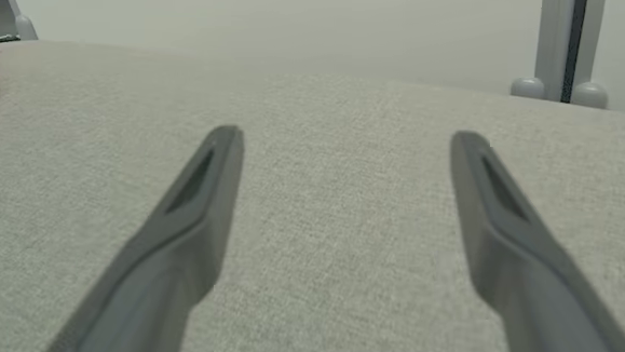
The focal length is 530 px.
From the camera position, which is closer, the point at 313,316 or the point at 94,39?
the point at 313,316

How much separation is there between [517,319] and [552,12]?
0.578 m

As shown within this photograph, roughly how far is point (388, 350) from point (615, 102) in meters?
0.524

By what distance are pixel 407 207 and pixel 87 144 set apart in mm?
215

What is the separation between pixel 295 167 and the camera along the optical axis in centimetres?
29.9

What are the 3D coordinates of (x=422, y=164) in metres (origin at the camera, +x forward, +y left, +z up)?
(0.293, -0.062, 0.007)

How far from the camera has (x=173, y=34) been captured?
0.873 m

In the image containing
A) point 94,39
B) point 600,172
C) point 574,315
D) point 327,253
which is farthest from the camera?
point 94,39

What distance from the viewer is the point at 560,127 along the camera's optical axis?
12.58 inches

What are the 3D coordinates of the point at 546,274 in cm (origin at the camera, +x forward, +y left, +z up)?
(7.5, -3.3, -1.4)

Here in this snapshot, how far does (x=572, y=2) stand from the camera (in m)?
0.550

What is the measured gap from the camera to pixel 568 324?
2.71 inches

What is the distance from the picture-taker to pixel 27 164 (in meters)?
0.336

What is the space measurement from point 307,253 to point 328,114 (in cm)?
13.5

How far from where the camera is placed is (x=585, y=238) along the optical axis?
0.758 ft

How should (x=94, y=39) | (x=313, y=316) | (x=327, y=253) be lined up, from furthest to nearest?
(x=94, y=39) → (x=327, y=253) → (x=313, y=316)

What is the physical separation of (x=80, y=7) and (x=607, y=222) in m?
0.963

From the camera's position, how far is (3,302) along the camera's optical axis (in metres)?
0.245

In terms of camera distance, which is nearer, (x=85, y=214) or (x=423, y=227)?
(x=423, y=227)

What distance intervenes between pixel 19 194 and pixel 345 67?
1.656ft

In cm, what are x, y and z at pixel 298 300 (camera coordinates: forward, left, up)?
(22.4, 0.6, -5.0)

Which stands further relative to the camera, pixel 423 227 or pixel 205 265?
pixel 423 227

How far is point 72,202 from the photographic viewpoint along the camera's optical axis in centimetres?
29.7
